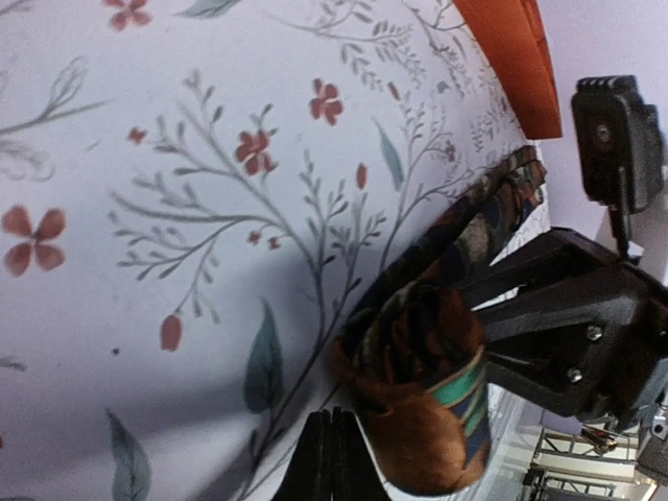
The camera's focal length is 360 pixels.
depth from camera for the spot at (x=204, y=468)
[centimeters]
About 7.6cm from the camera.
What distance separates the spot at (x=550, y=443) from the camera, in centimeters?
It's 344.1cm away.
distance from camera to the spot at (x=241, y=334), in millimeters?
Depth: 87mm.
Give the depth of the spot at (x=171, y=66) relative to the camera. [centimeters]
Roughly 7.1cm.
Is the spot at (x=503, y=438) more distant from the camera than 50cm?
no
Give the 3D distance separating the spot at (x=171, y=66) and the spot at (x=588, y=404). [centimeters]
My estimate is 19.2cm.
